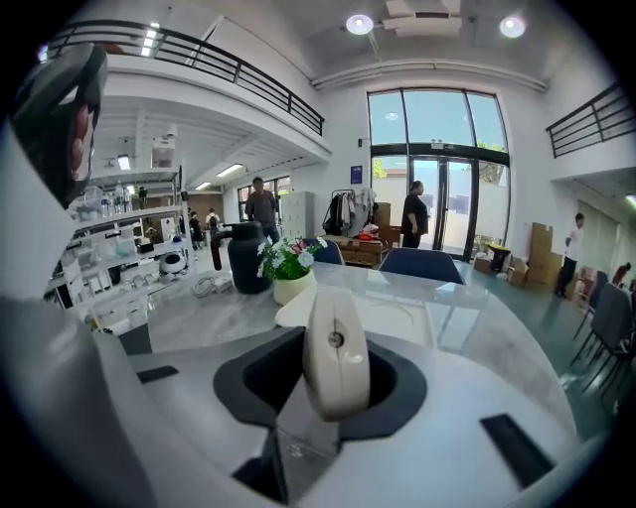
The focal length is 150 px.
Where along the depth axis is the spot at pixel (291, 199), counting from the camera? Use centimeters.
416.6 cm.

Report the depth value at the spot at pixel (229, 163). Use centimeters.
342.1 cm.

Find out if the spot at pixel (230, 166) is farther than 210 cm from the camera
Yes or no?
Yes.

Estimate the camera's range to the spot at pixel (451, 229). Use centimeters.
294.8 cm.

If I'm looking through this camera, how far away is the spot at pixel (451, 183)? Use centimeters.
268.9 cm.

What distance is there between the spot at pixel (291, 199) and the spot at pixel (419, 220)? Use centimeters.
334.8 cm.

